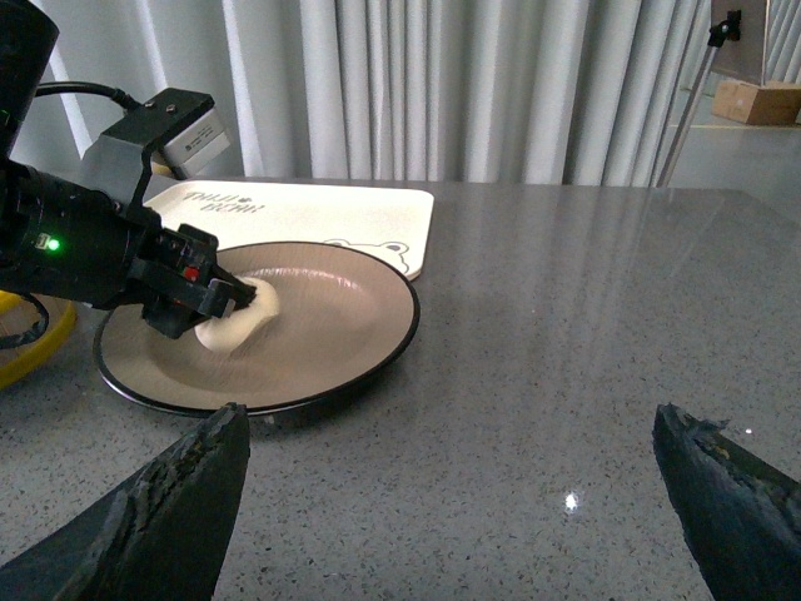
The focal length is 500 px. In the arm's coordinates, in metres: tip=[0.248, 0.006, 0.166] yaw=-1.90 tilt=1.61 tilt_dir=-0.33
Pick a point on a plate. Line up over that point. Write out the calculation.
Plate: pixel (348, 316)
Spot straight below the gripper: below the picture
Error right in the picture ≈ -0.053 m
Error up in the picture ≈ 0.270 m
Picture right, in the arm's axes = (cos(yaw), sin(yaw)) = (cos(-1.90), sin(-1.90)) = (-0.323, -0.946)
Picture up, in the arm's axes = (-sin(yaw), cos(yaw)) = (0.946, -0.323)
Move = error right × picture right + error up × picture up = -0.053 × (-0.323, -0.946) + 0.270 × (0.946, -0.323) = (0.273, -0.037) m
Goal = tip + move = (0.248, 0.006) + (0.273, -0.037) = (0.521, -0.031) m
Length of the move = √(0.273² + (-0.037)²) = 0.275 m
Lined up already (within 0.02 m)? 0.275 ≥ 0.02, so no
